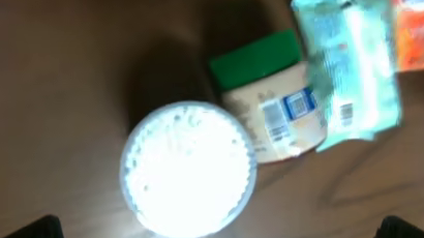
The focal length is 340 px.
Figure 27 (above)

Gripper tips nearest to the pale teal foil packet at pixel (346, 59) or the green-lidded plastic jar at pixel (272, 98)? The green-lidded plastic jar
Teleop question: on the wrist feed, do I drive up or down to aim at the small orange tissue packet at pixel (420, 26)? Up
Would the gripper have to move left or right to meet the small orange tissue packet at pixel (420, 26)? Right
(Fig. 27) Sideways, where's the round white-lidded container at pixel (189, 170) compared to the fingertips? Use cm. Left: 1.5 centimetres
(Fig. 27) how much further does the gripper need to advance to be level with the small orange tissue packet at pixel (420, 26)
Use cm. Roughly 21.0 centimetres
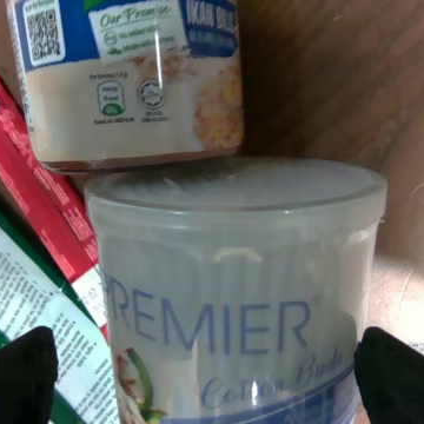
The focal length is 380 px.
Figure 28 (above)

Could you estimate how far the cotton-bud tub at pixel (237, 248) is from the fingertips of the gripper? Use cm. Roughly 3.4 centimetres
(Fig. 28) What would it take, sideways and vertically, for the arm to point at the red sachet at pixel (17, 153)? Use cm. Left: 9.0 centimetres, up: 1.6 centimetres
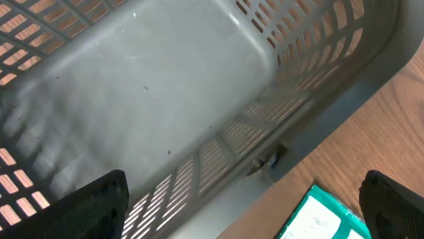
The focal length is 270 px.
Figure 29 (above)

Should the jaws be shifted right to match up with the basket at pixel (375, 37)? Yes
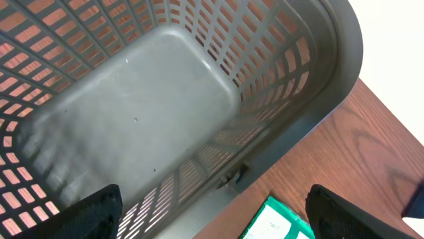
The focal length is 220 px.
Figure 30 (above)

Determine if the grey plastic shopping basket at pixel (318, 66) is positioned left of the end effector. No
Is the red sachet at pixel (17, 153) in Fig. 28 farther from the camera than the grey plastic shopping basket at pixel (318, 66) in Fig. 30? No
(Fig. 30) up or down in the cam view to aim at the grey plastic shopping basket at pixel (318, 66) Up
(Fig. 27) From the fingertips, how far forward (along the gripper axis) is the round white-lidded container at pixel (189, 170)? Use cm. Roughly 8.4 centimetres
